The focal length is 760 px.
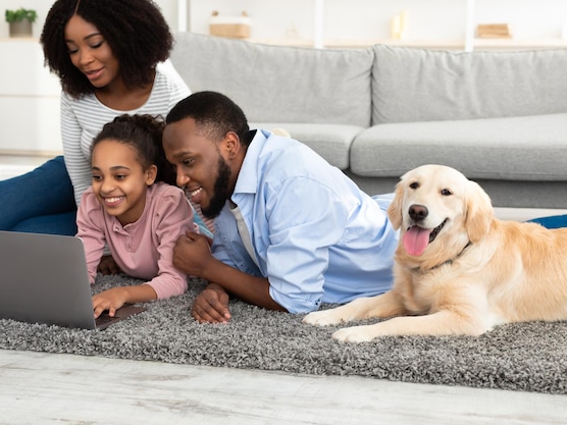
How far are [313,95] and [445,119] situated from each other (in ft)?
2.33

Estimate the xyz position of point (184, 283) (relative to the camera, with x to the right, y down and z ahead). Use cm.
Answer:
(-29, 21, 224)

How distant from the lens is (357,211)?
222cm

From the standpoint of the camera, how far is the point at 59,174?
2791 millimetres

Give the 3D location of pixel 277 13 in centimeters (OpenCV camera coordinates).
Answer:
(-5, -181, 693)

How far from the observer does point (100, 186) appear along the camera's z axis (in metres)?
2.24

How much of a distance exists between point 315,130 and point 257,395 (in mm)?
2246

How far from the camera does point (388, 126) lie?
372 centimetres

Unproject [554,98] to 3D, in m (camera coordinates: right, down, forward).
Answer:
(1.40, -0.59, 3.93)

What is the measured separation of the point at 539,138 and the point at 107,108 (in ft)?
5.96

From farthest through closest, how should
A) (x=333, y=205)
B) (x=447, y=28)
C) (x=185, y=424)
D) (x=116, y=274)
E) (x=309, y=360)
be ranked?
(x=447, y=28)
(x=116, y=274)
(x=333, y=205)
(x=309, y=360)
(x=185, y=424)

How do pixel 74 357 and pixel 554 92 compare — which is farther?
pixel 554 92

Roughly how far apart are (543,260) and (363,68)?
7.83 ft

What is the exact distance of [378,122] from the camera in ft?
13.5

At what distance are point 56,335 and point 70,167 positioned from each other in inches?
40.6

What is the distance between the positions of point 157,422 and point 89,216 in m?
1.14

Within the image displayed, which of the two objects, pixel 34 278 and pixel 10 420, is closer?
pixel 10 420

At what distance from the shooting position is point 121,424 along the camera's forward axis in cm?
134

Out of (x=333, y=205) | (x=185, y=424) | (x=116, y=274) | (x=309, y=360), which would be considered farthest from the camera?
(x=116, y=274)

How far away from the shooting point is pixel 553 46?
6.15m

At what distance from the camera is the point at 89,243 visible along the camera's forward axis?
2.38m

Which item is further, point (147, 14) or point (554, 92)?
point (554, 92)

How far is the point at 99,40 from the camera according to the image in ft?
8.15
